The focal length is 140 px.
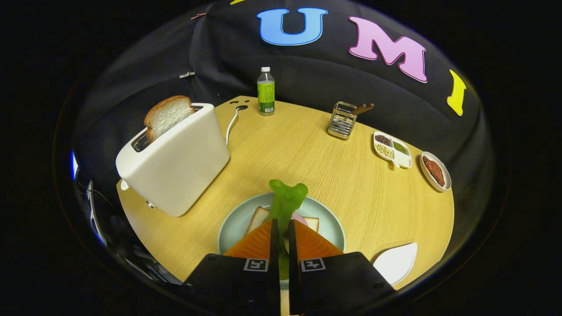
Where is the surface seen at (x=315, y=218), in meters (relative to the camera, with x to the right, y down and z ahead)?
(0.051, 0.107, 0.224)

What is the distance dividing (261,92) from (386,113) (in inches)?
21.06

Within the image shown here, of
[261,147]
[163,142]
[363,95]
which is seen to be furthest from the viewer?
[363,95]

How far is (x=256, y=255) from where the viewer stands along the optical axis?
0.077 metres

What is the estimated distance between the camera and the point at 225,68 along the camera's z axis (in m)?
0.612

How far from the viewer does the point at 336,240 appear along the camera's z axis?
198 millimetres

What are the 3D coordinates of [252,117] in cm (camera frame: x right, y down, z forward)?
(-12.9, -20.9, 52.8)

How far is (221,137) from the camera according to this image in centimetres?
27.3

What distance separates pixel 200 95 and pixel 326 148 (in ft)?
2.952

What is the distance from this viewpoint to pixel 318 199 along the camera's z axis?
0.279 metres

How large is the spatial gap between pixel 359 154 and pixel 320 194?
20.7 cm

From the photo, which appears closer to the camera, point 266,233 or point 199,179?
point 266,233

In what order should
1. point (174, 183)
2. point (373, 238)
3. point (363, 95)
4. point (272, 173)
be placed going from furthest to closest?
point (363, 95) > point (272, 173) > point (373, 238) > point (174, 183)

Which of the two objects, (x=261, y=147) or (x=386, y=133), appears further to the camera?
(x=386, y=133)

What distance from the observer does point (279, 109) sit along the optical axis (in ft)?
1.943

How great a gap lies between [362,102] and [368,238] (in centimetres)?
58.7

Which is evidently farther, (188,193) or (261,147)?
(261,147)

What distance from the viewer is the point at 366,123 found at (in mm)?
572

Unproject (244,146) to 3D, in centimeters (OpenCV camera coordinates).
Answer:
(-11.4, -5.5, 38.8)

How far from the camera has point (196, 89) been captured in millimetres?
691

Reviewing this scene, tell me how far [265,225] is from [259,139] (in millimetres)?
333

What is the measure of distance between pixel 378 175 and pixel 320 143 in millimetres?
200

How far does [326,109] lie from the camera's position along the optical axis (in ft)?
2.001
